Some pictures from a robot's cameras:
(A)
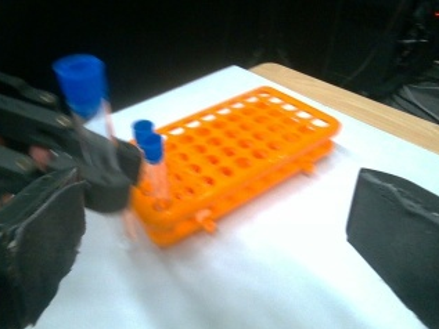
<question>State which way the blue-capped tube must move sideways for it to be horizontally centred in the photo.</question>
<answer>right</answer>
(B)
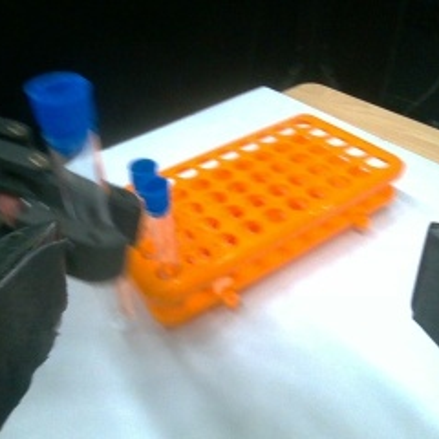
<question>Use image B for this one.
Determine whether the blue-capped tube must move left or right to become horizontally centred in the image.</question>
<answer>right</answer>
